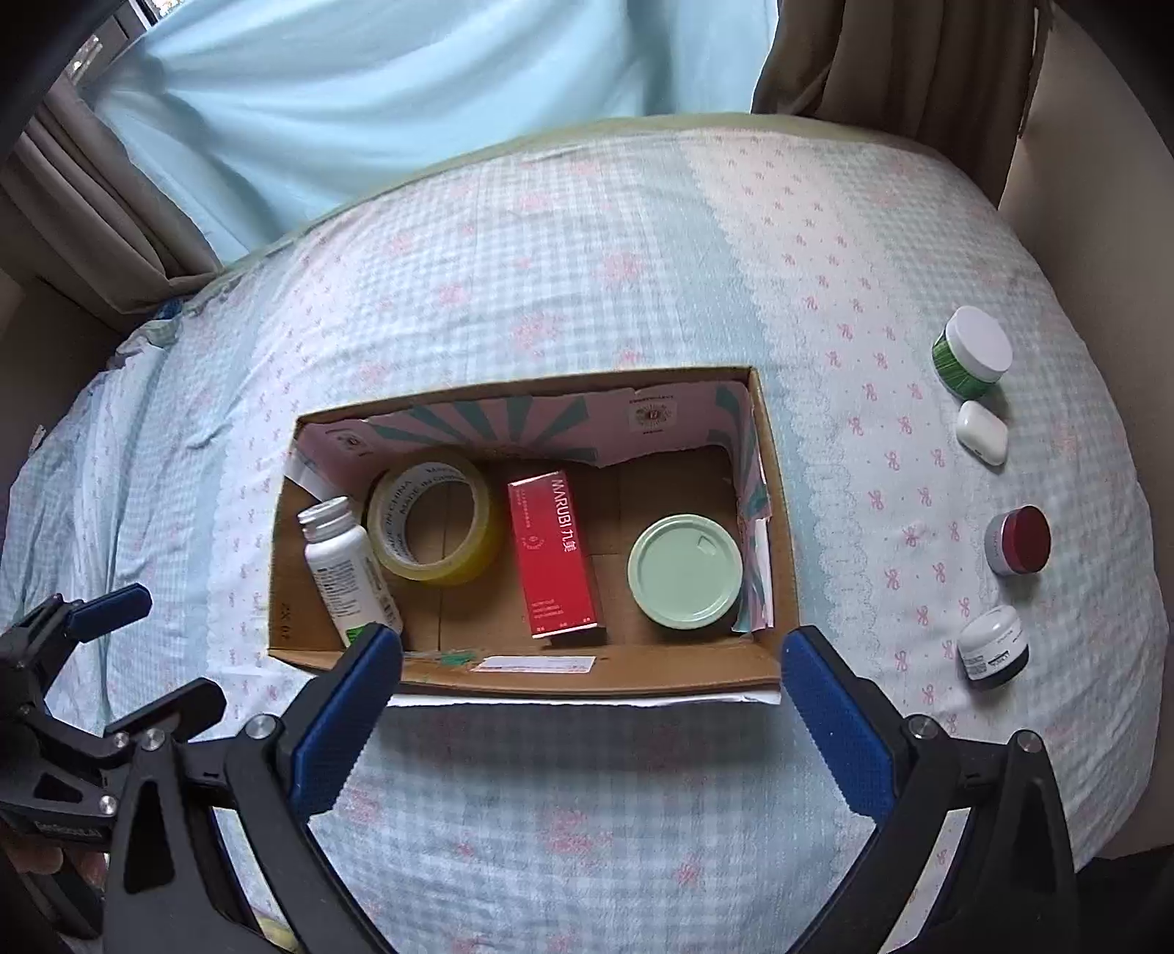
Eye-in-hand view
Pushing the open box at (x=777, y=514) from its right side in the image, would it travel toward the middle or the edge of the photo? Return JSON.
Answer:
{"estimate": "the middle"}
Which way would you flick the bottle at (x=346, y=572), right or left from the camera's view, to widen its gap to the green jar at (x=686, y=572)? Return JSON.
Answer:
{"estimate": "left"}
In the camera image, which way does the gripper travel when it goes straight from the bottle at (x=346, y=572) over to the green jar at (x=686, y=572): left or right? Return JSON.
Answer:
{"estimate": "right"}
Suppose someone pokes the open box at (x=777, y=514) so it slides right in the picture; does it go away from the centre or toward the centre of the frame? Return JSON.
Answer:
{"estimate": "away from the centre"}
